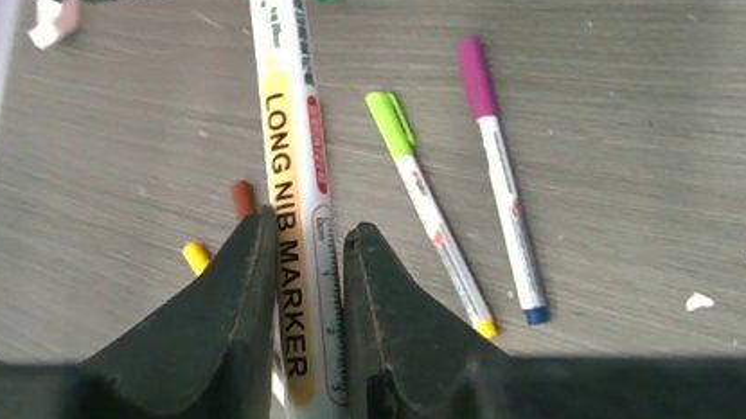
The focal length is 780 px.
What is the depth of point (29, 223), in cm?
63.7
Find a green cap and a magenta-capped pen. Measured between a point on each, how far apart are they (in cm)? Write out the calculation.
Green cap: at (383, 106), depth ≈ 41.5 cm
Magenta-capped pen: at (470, 53), depth ≈ 38.6 cm
Gap across the image ≈ 4.8 cm
Depth gap = 41.5 - 38.6 = 2.9 cm
Total distance = √(gap across the image² + depth gap²) = √(4.8² + 2.9²) = 5.6 cm
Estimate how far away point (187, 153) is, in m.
0.52
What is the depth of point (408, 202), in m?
0.41
